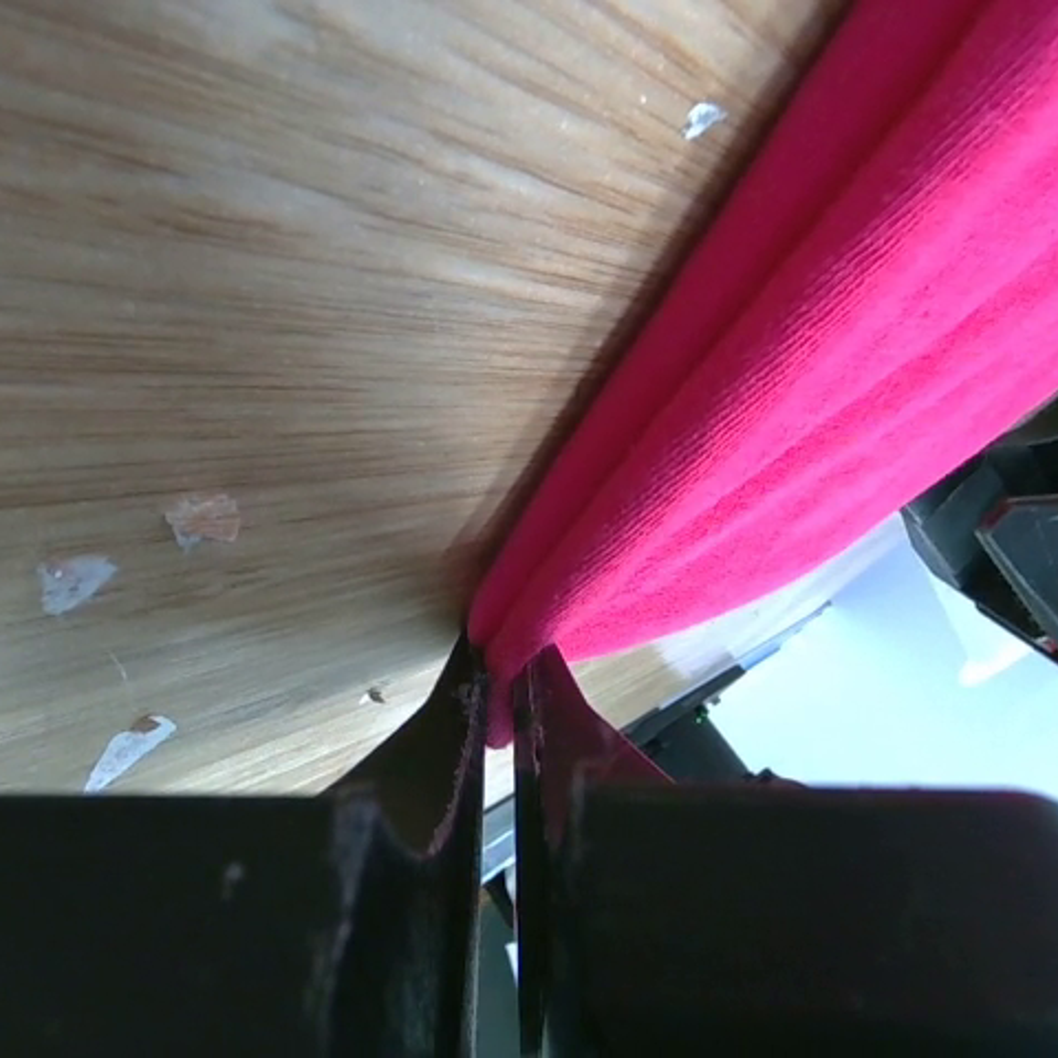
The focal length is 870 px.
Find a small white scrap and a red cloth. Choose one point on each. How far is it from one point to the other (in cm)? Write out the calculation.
Small white scrap: pixel (148, 732), depth ≈ 10.0 cm
Red cloth: pixel (990, 177), depth ≈ 8.6 cm
Offset in the image plane ≈ 10.8 cm
Depth offset = 10.0 - 8.6 = 1.4 cm
Straight-line distance = √(offset in the image plane² + depth offset²) = √(10.8² + 1.4²) = 10.9 cm
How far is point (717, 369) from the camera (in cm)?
9.2
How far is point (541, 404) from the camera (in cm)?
9.2
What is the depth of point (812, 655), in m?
0.890
